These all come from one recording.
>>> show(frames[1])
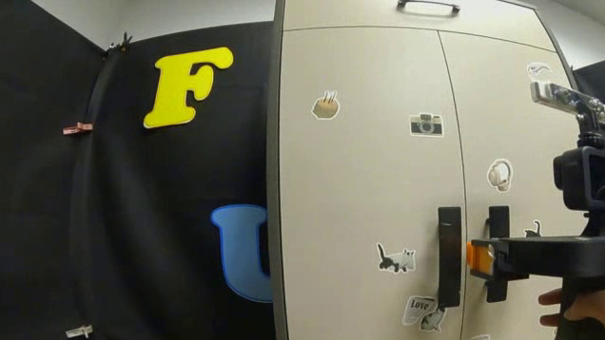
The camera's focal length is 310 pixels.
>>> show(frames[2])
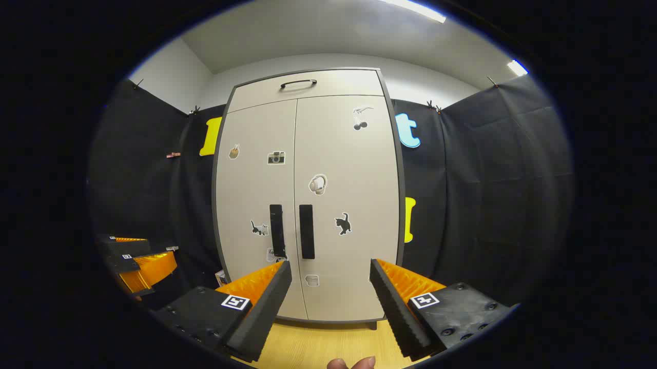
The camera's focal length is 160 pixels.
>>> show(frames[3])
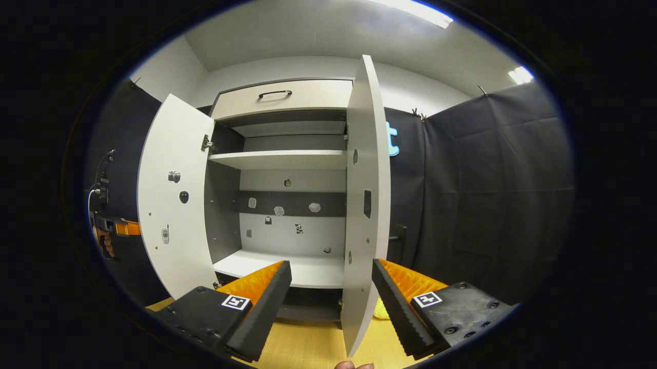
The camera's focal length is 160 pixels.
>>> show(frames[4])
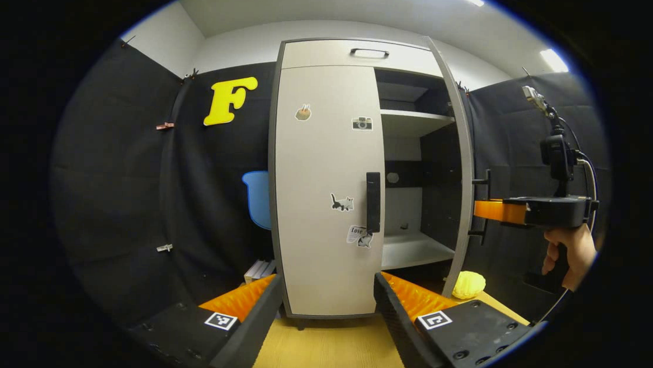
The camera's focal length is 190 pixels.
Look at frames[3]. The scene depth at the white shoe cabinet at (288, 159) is 45 centimetres.
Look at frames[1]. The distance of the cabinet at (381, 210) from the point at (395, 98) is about 19 centimetres.
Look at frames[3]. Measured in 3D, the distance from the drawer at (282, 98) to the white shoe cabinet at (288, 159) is 23 centimetres.
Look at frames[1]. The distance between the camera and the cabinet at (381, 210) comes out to 40 centimetres.
